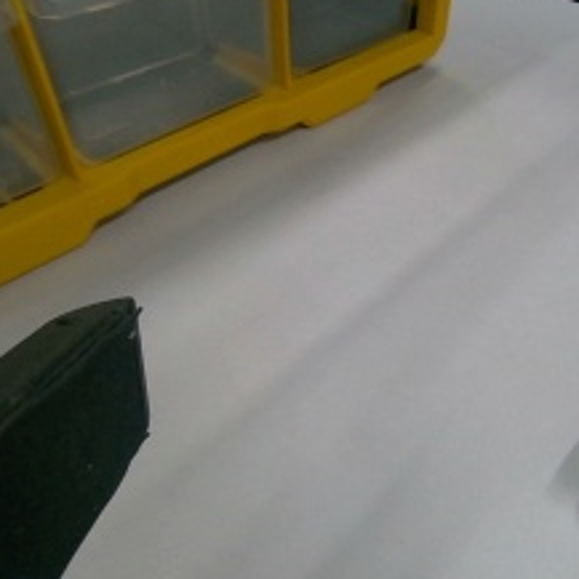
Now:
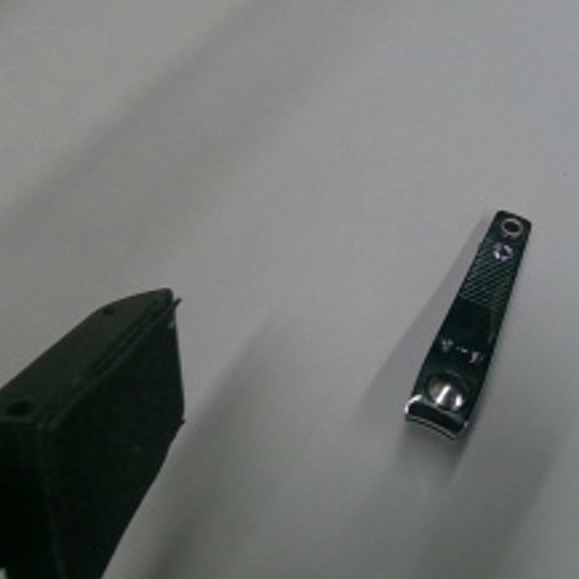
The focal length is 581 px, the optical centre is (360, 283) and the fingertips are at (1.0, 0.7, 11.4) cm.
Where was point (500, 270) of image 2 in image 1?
out of view
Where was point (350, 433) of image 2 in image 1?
[545, 500]
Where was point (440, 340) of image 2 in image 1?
out of view
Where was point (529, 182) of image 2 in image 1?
out of view
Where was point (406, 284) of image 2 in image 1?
[573, 415]
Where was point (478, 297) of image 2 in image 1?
out of view
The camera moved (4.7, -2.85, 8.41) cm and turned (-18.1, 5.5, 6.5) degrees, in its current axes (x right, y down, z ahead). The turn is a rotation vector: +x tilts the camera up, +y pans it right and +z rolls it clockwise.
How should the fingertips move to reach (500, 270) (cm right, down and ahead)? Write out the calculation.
In image 1: out of view, so can't triangulate
Depth by eye ≈ 12.9 cm
Right of the camera = (x - centre x) × depth / focal length = (500 - 360) × 12.9 / 581 = 3.1 cm
Down from the camera = (y - centre y) × depth / focal length = (270 - 283) × 12.9 / 581 = -0.3 cm
From the fingertips = (right, down, depth) - fingertips = (3.1, -0.3, 12.9) - (1.0, 0.7, 11.4) = (2.1, -1.0, 1.5) cm
Would closing now pinch that exact spot? no
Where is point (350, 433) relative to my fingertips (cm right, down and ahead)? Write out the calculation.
In image 1: (545, 500)
Lens distortion: small
With the camera's turn undone = (545, 500) rotated by (18.1, -5.5, -6.5) degrees = (488, 287)
Disparity in y = 287 - 433 = -146 px
Pixels from centre = 287 - 283 = 4 px
Depth = (focal length × move down - pixels from centre × move ahead) / disparity = (581 × (-2.85) - 4 × 8.41) / (-146) = (-1655.85 - 33.64) / (-146) = -1689.49 / (-146) = 11.6 cm
Right of the camera = (x - centre x) × depth / focal length = (350 - 360) × 11.6 / 581 = -0.2 cm
Down from the camera = (y - centre y) × depth / focal length = (433 - 283) × 11.6 / 581 = 3.0 cm
From the fingertips = (right, down, depth) - fingertips = (-0.2, 3.0, 11.6) - (1.0, 0.7, 11.4) = (-1.2, 2.3, 0.2) cm
Would closing now pinch that exact spot? no
